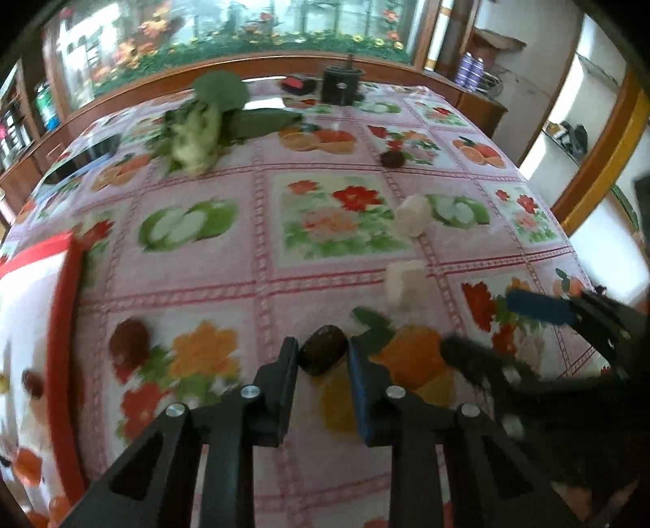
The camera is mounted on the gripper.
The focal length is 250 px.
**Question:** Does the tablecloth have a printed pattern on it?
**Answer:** Yes, the tablecloth has a printed pattern on it.

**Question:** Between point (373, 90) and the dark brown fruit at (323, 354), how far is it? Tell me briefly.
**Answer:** They're about 489 mm apart.

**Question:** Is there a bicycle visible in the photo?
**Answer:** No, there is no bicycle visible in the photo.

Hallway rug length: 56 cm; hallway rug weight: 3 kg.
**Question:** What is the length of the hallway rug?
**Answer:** The length of the hallway rug is 56 cm.

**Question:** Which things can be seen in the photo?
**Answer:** A table with a patterned cloth, a leafy green vegetable, small dark brown and pale objects, a red-edged tray, black gripper jaws, a window and shelves.

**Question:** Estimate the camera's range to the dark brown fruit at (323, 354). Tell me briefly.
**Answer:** Estimated at 113 mm.

